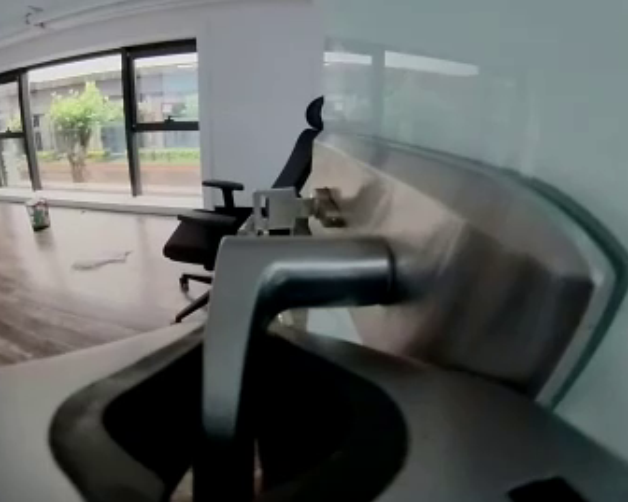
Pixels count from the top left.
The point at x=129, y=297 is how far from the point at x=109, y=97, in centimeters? 243.1
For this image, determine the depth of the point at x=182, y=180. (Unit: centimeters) 279.8
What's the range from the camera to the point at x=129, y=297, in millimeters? 1488
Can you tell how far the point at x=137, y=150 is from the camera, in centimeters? 259.2
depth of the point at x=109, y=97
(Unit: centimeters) 224.9
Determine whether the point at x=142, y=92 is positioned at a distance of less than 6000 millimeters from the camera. yes
